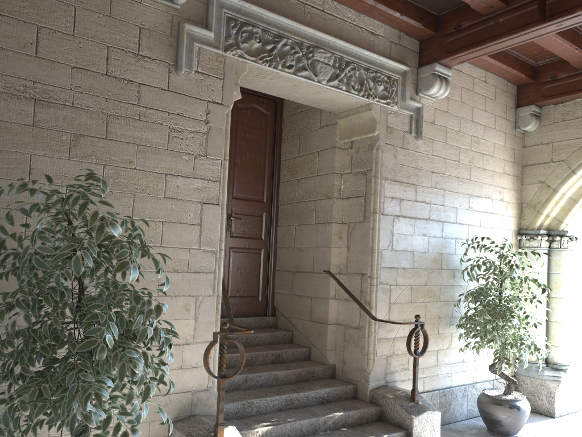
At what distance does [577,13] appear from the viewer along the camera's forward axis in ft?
10.2

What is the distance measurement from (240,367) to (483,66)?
11.6 feet

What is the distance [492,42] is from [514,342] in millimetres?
2213

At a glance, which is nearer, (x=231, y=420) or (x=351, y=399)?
(x=231, y=420)

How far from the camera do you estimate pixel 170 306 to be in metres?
2.82

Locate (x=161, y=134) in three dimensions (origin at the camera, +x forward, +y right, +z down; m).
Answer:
(2.79, -0.72, -0.60)

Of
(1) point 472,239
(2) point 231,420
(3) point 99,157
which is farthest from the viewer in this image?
(1) point 472,239

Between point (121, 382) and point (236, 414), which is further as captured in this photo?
point (236, 414)

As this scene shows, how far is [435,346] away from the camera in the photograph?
4.21 meters

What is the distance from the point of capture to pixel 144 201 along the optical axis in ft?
8.97

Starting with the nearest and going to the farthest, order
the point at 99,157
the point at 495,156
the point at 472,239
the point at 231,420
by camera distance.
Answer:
the point at 99,157 < the point at 231,420 < the point at 472,239 < the point at 495,156

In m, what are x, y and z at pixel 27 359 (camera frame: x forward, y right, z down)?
(1.75, -0.91, 0.41)

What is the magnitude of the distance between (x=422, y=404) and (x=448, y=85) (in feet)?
8.11

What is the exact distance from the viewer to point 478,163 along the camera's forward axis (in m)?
4.60

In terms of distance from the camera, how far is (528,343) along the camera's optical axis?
3.76 meters

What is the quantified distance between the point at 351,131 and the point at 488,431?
2684 millimetres

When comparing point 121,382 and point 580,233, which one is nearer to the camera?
point 121,382

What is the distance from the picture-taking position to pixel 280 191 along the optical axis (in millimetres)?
4675

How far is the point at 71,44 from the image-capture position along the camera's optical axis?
252 centimetres

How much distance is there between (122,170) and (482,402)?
3.29m

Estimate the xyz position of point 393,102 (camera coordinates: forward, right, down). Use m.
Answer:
(3.88, 0.79, -1.08)

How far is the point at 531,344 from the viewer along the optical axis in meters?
3.85

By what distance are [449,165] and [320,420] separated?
241 cm
